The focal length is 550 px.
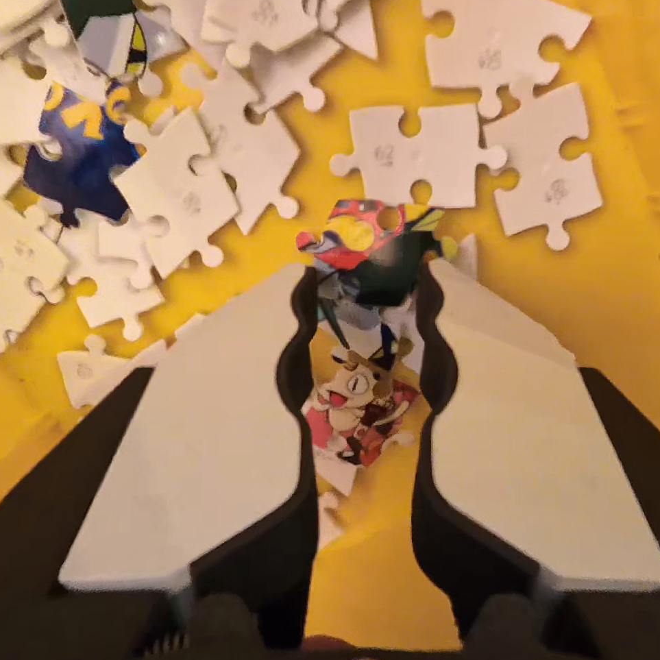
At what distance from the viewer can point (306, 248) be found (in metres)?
0.138

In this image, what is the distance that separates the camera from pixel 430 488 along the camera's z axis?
0.072 metres

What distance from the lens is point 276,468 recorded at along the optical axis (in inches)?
3.00

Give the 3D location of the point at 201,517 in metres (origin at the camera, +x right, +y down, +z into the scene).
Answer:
(-0.015, 0.023, 0.071)

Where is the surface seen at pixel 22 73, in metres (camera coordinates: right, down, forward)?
(-0.072, -0.062, 0.136)

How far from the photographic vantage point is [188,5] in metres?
0.127

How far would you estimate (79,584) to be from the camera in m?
0.065

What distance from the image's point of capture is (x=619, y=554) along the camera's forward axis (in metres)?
0.063

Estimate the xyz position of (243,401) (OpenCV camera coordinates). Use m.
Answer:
(-0.013, 0.011, 0.088)

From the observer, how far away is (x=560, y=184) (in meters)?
0.132

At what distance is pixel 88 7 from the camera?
0.125 metres

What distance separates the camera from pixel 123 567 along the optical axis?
0.066 meters
